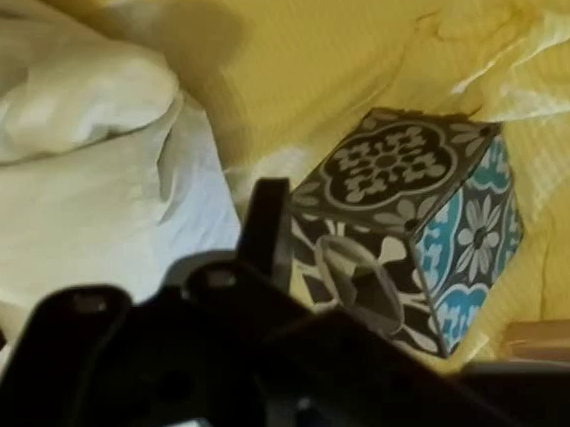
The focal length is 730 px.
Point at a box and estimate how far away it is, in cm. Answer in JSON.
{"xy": [421, 216], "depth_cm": 44.9}
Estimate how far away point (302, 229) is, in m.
0.489
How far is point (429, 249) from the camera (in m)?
0.448
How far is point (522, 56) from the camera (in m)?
0.452
